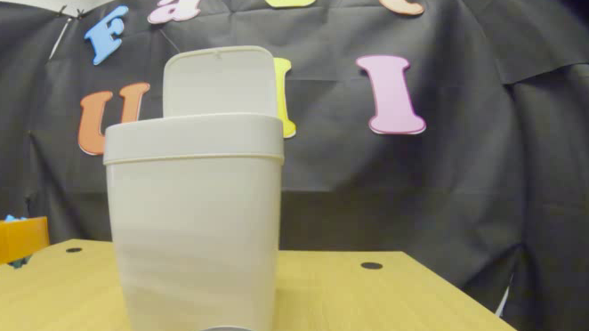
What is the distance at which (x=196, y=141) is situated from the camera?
0.879ft

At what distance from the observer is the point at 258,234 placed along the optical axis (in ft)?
0.912

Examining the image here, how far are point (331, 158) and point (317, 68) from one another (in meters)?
0.333

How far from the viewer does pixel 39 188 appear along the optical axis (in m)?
0.836

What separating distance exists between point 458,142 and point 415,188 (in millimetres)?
225

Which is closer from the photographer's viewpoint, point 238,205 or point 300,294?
point 238,205

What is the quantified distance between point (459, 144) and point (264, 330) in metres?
0.790

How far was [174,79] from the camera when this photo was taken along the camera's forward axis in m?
0.460

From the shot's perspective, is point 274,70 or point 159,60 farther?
point 159,60

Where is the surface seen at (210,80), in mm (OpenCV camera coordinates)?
(-136, -175, 465)

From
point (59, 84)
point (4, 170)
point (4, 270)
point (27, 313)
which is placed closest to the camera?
point (27, 313)

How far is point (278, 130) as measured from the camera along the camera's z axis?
295 mm

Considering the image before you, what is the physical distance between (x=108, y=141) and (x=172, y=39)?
2.899 feet

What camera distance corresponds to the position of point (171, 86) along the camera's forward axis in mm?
459

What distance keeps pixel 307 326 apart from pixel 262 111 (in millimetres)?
386

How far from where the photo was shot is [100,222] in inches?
32.44

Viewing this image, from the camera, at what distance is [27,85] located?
2.713 ft

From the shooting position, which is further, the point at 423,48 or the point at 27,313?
the point at 423,48

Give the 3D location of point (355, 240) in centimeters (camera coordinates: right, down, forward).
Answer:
(18.2, 23.6, 78.6)

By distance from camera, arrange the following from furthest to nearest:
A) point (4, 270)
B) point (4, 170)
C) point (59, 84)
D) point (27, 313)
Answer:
1. point (59, 84)
2. point (4, 170)
3. point (4, 270)
4. point (27, 313)

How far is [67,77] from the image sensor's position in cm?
92.6

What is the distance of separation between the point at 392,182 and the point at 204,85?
1.880ft

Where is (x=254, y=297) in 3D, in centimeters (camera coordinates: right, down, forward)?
(-4.0, 16.2, 27.7)
